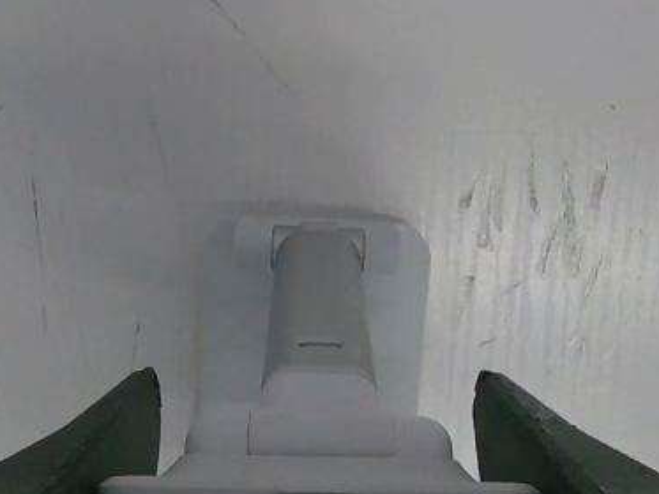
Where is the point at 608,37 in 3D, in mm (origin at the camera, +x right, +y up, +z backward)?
(79, 59, -201)

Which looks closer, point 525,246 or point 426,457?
point 426,457

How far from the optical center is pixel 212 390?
8.50 inches

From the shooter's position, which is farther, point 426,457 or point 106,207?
point 106,207

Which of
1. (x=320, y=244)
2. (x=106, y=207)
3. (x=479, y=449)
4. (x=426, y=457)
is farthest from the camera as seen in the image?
(x=106, y=207)

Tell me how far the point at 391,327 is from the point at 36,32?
132 mm

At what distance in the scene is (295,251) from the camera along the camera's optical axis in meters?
0.183

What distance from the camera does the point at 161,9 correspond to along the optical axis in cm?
19.7

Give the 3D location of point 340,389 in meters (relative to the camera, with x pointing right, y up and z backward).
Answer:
(0.002, -0.025, -0.121)

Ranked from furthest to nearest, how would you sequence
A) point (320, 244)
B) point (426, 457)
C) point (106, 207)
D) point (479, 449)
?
point (106, 207) → point (320, 244) → point (479, 449) → point (426, 457)

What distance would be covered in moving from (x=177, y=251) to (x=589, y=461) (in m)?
0.145

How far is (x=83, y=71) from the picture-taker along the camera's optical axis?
7.86 inches

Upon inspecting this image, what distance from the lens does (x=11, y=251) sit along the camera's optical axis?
207 millimetres

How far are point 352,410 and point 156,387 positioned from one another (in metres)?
0.047

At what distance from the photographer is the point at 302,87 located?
0.202 metres

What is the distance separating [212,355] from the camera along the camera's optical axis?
214 millimetres

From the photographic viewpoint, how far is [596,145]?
20.6 cm

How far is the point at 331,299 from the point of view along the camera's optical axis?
0.154 m

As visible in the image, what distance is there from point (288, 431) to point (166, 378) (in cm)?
11.8

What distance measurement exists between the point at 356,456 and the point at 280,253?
0.096 m

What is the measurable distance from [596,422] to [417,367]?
0.063 meters

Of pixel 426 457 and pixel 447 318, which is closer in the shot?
pixel 426 457

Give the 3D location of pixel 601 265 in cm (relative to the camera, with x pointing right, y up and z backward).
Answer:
(8.4, -0.6, -21.2)
